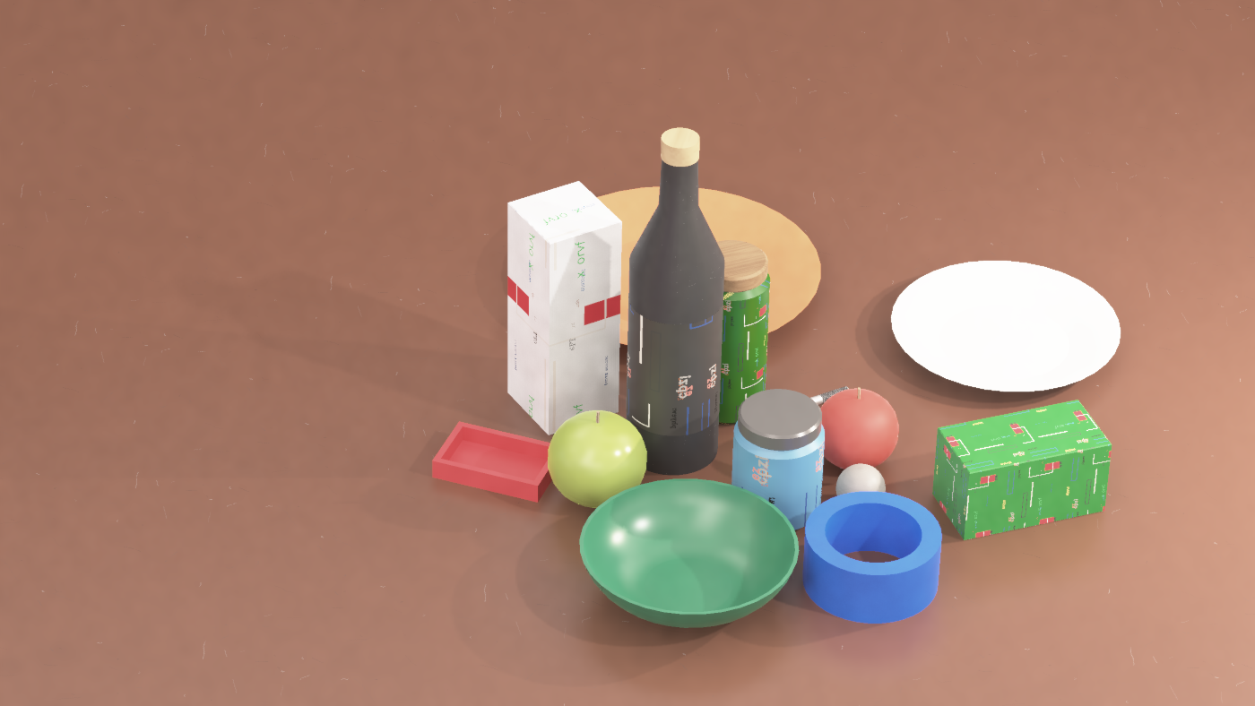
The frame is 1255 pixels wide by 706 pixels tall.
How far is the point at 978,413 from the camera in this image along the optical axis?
3261 millimetres

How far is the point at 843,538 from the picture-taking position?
10.148 feet

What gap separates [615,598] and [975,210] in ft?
2.267

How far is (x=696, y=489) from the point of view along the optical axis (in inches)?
122.33

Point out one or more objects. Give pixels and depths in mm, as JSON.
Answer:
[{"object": "tray", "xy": [494, 461], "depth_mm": 3191}]

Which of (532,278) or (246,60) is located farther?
(246,60)

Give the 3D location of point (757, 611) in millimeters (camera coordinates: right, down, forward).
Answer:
(102, 201, 3044)

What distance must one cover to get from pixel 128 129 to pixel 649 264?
28.30 inches

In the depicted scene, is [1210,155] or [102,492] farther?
[1210,155]

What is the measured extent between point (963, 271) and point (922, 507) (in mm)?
380

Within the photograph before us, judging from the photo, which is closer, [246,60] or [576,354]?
[576,354]

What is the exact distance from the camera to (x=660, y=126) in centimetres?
362.0

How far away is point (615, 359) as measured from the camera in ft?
10.564

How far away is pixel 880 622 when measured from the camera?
303.3cm

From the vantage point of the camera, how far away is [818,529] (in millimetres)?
3052

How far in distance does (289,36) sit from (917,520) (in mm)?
976

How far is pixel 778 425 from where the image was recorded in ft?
10.099

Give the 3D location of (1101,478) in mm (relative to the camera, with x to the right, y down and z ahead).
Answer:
(380, 101, 3133)
